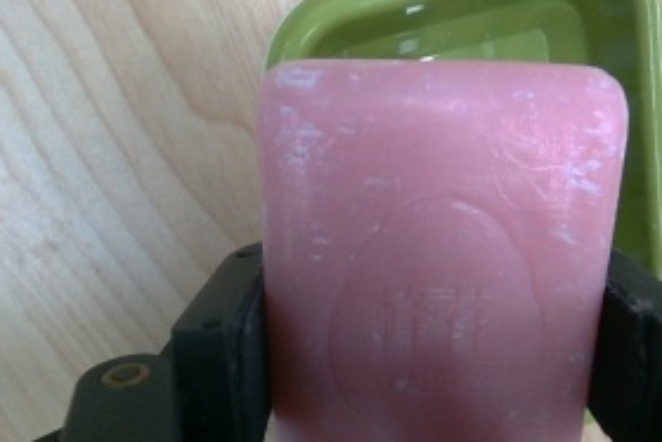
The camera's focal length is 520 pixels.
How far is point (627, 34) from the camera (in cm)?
12.0
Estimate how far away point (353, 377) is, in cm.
8.0
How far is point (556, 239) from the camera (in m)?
0.074
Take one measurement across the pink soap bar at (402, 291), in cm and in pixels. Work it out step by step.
Physical span ≈ 5.1 cm
Endpoints: (268, 291), (601, 291)
Span in pixels = 601 - 268 = 333 px
